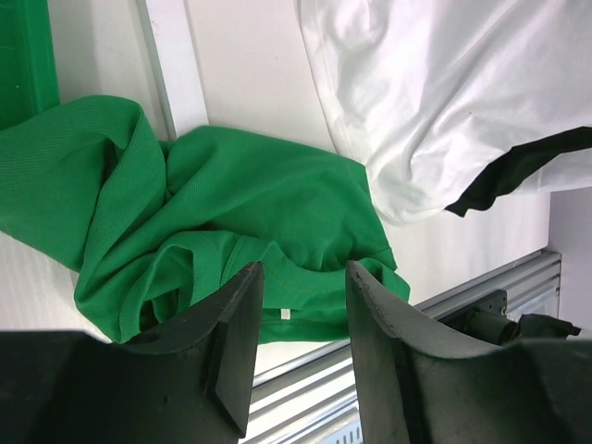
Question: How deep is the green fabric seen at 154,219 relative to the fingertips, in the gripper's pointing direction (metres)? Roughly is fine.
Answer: 0.09 m

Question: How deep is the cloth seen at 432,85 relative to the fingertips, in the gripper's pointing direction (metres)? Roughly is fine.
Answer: 0.27 m

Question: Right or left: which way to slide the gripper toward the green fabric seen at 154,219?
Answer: left

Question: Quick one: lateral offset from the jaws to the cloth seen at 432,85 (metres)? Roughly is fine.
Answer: right: 0.13 m

